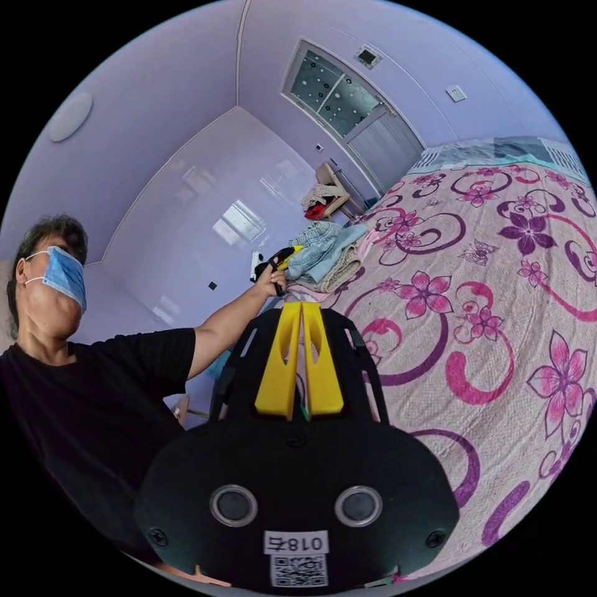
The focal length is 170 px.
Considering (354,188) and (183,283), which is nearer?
(354,188)

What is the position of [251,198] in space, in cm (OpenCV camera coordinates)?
(-62.6, -139.3, 197.2)

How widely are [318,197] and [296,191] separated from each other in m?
0.479

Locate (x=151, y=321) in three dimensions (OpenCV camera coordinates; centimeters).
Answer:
(-218.7, 22.9, 203.3)

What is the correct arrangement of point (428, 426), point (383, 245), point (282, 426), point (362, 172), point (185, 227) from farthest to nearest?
point (185, 227) → point (362, 172) → point (383, 245) → point (428, 426) → point (282, 426)

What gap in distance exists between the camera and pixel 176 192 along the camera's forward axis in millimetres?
1694

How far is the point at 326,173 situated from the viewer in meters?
1.749

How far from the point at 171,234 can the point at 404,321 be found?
8.665 ft

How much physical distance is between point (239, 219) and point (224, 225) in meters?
0.206

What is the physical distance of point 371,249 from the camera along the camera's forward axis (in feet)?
1.623

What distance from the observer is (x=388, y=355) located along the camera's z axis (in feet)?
0.836

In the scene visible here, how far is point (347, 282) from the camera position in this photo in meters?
0.469

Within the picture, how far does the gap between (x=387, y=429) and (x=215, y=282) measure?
246.6cm

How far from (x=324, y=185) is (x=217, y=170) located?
1.425 metres

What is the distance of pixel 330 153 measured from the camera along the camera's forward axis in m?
1.504

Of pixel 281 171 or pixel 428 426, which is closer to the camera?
pixel 428 426

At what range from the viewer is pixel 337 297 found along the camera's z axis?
0.452 m

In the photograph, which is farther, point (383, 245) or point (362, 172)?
point (362, 172)

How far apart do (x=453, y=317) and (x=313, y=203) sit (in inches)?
81.85

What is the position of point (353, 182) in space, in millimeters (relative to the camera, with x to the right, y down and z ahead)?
(609, -1403, 1657)

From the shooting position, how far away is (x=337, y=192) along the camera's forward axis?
68.47 inches

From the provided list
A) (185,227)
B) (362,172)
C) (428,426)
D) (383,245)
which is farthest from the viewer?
(185,227)

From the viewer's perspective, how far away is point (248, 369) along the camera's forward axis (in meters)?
0.073
